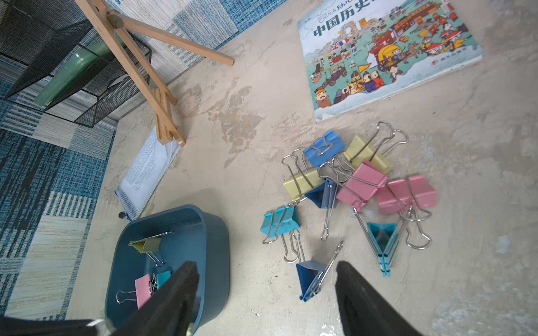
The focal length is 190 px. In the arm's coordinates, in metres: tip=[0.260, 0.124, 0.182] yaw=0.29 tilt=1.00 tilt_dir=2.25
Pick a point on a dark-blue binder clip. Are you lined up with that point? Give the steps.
Dark-blue binder clip: pixel (314, 275)
Going straight down, the gripper lands at: (337, 266)
Offset right in the picture ≈ -0.019 m
Offset up in the picture ≈ -0.009 m
Picture right, in the arm's axes = (cos(yaw), sin(yaw)) = (cos(0.29), sin(0.29)) = (0.958, 0.286)
Picture up, in the arm's axes = (-sin(yaw), cos(yaw)) = (-0.286, 0.958)
Move = offset right × picture right + offset up × picture up = -0.019 × (0.958, 0.286) + (-0.009) × (-0.286, 0.958) = (-0.016, -0.014) m
Target = tip + move = (0.260, 0.124) + (-0.016, -0.014) = (0.244, 0.110) m
Distance to move = √((-0.016)² + (-0.014)²) = 0.021 m
Lined up (within 0.02 m)? 0.021 ≥ 0.02, so no
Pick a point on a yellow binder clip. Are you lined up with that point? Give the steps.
Yellow binder clip: pixel (361, 151)
Going straight down, the gripper lands at: (337, 266)
Offset right in the picture ≈ 0.051 m
Offset up in the picture ≈ 0.122 m
Picture right, in the arm's axes = (cos(yaw), sin(yaw)) = (cos(0.29), sin(0.29)) = (0.958, 0.286)
Picture up, in the arm's axes = (-sin(yaw), cos(yaw)) = (-0.286, 0.958)
Move = offset right × picture right + offset up × picture up = 0.051 × (0.958, 0.286) + 0.122 × (-0.286, 0.958) = (0.014, 0.131) m
Target = tip + move = (0.260, 0.124) + (0.014, 0.131) = (0.274, 0.255) m
Distance to move = √(0.014² + 0.131²) = 0.132 m
Lined up (within 0.02 m)? 0.132 ≥ 0.02, so no
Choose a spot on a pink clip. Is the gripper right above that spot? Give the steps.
Pink clip: pixel (424, 193)
Going straight down, the gripper lands at: (337, 266)
Offset right in the picture ≈ 0.097 m
Offset up in the picture ≈ 0.063 m
Picture right, in the arm's axes = (cos(yaw), sin(yaw)) = (cos(0.29), sin(0.29)) = (0.958, 0.286)
Picture up, in the arm's axes = (-sin(yaw), cos(yaw)) = (-0.286, 0.958)
Move = offset right × picture right + offset up × picture up = 0.097 × (0.958, 0.286) + 0.063 × (-0.286, 0.958) = (0.075, 0.088) m
Target = tip + move = (0.260, 0.124) + (0.075, 0.088) = (0.335, 0.212) m
Distance to move = √(0.075² + 0.088²) = 0.116 m
Lined up (within 0.02 m)? 0.116 ≥ 0.02, so no
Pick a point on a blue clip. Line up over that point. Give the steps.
Blue clip: pixel (327, 146)
Going straight down, the gripper lands at: (337, 266)
Offset right in the picture ≈ 0.016 m (as if seen from straight overhead; perspective puts the point's pixel left of the landing spot)
Offset up in the picture ≈ 0.126 m
Picture right, in the arm's axes = (cos(yaw), sin(yaw)) = (cos(0.29), sin(0.29)) = (0.958, 0.286)
Picture up, in the arm's axes = (-sin(yaw), cos(yaw)) = (-0.286, 0.958)
Move = offset right × picture right + offset up × picture up = 0.016 × (0.958, 0.286) + 0.126 × (-0.286, 0.958) = (-0.021, 0.125) m
Target = tip + move = (0.260, 0.124) + (-0.021, 0.125) = (0.239, 0.249) m
Distance to move = √((-0.021)² + 0.125²) = 0.127 m
Already lined up (within 0.02 m)? 0.127 ≥ 0.02, so no
